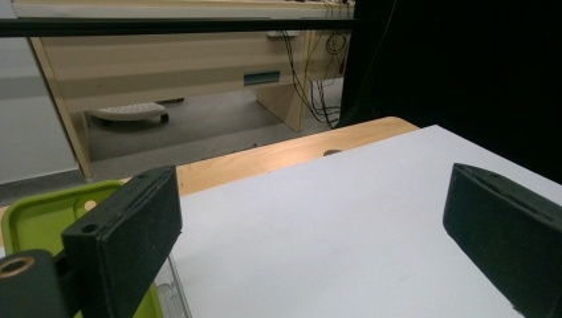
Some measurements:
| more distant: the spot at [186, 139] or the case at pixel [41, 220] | spot at [186, 139] |
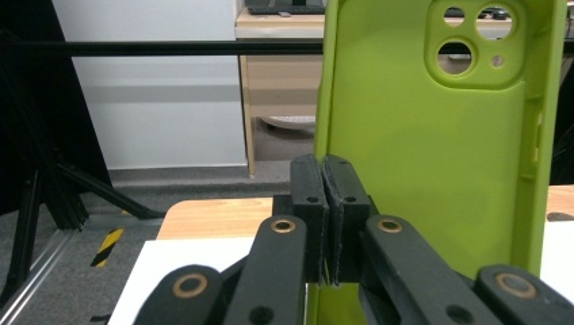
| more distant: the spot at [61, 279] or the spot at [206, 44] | spot at [61, 279] |
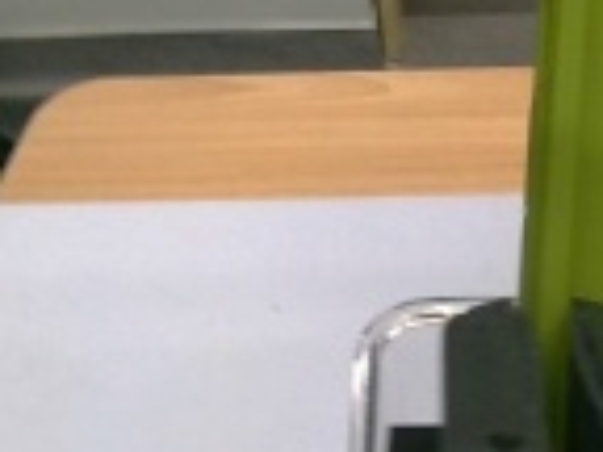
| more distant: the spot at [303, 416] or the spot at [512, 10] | spot at [512, 10] |
